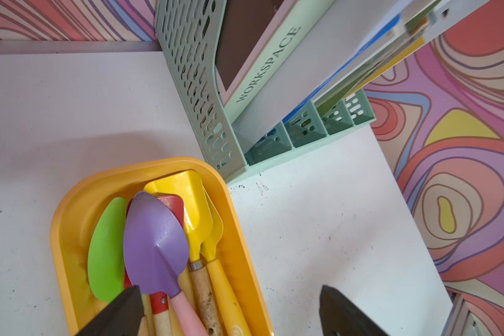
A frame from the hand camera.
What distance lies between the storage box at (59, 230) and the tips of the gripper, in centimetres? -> 15.2 centimeters.
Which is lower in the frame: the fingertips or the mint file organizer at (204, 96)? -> The fingertips.
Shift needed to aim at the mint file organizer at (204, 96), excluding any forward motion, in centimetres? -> 3.1 centimeters to the left / 6.0 centimeters up.
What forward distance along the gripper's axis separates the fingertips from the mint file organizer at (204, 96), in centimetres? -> 21.7 centimeters.
